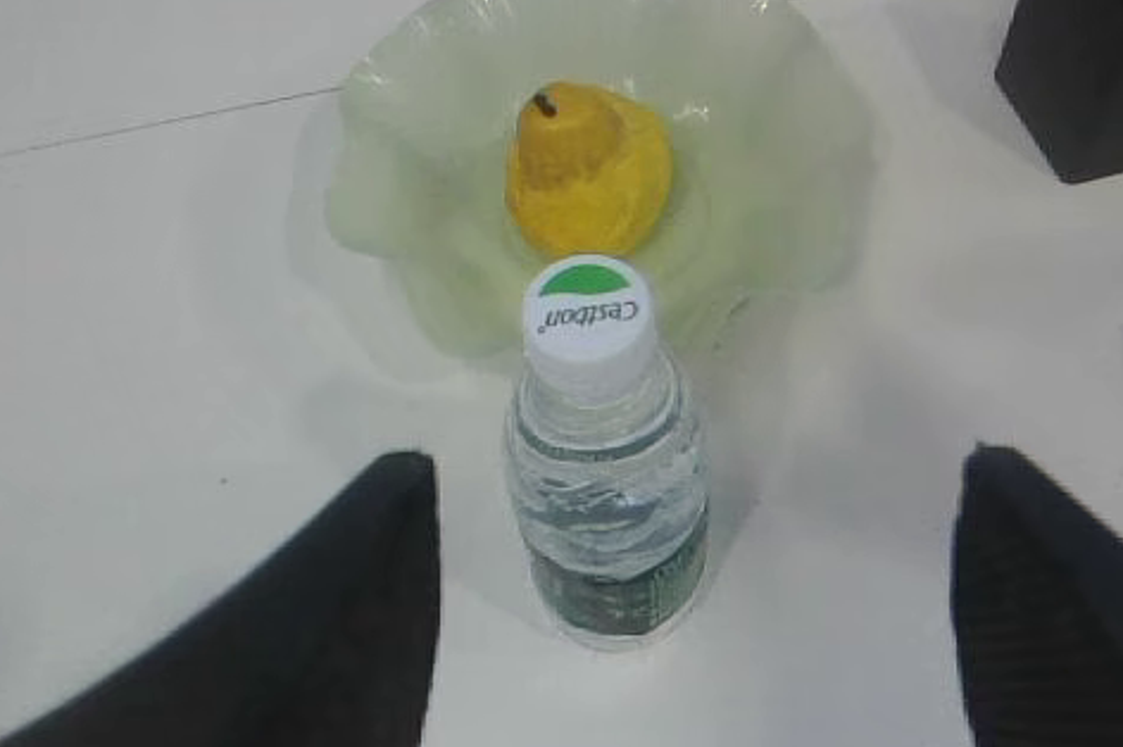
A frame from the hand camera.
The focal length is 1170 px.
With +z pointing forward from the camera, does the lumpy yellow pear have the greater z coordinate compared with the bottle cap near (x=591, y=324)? Yes
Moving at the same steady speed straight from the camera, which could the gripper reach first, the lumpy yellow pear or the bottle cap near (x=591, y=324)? The bottle cap
